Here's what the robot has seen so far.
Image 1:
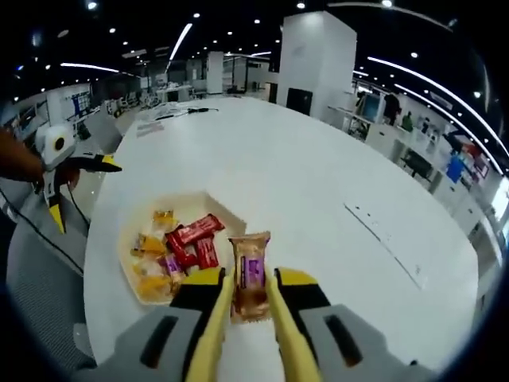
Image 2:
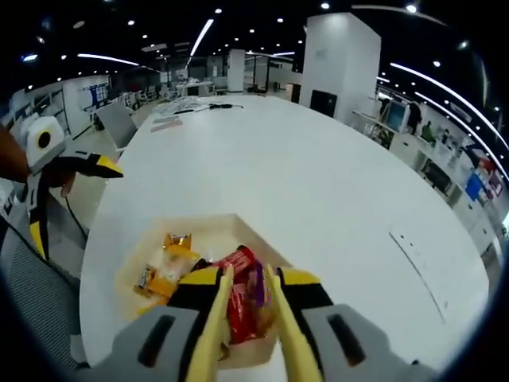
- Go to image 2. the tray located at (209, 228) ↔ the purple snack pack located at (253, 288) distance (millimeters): 109
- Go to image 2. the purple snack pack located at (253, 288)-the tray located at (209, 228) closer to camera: purple snack pack
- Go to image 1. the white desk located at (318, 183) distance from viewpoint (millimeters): 419
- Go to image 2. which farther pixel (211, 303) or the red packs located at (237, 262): red packs located at (237, 262)
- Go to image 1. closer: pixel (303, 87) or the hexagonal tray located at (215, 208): hexagonal tray located at (215, 208)
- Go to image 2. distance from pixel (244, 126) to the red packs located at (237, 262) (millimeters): 570
